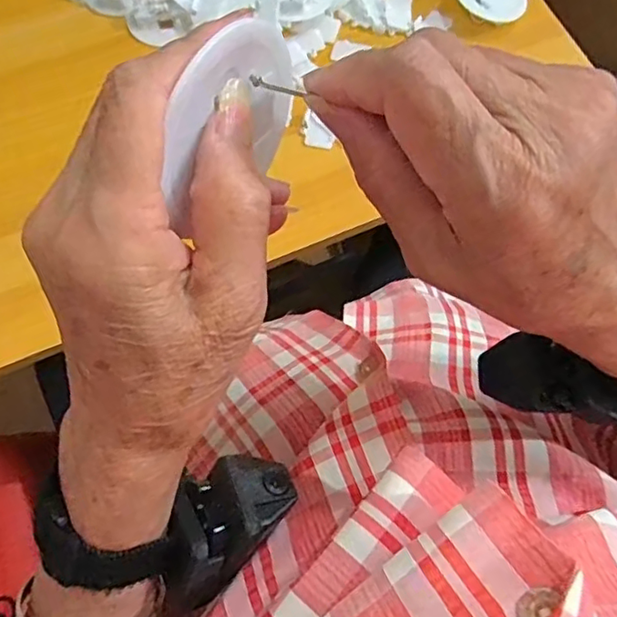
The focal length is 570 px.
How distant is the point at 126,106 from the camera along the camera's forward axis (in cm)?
13.8

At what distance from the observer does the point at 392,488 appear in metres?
0.211

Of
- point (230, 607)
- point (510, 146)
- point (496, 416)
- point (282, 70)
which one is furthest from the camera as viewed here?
point (496, 416)

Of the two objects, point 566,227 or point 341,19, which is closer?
point 566,227

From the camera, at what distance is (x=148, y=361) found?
0.160m

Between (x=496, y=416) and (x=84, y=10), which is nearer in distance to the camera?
(x=496, y=416)

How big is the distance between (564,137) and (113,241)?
4.52 inches

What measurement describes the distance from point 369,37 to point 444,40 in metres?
0.384

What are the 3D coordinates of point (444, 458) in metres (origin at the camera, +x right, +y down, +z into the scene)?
(0.060, 0.067, 0.255)

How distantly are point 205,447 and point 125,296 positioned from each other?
173mm

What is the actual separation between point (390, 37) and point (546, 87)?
1.283 ft

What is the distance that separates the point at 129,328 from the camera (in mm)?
152

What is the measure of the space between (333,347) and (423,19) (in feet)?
1.155

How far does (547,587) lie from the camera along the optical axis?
159 mm

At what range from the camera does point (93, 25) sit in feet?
1.693

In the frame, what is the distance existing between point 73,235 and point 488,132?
105mm

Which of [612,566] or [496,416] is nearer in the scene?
[612,566]

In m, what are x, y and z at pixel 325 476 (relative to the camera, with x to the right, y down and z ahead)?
(0.008, 0.074, 0.253)

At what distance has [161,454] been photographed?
185 mm

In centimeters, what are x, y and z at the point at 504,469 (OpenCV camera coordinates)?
(8.6, 7.1, 25.1)

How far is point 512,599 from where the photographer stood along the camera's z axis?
0.161m

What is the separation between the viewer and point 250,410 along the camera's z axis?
0.298 m

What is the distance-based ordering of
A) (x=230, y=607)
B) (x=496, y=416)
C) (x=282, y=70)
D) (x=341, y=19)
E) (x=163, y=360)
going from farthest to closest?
(x=341, y=19) → (x=496, y=416) → (x=230, y=607) → (x=282, y=70) → (x=163, y=360)
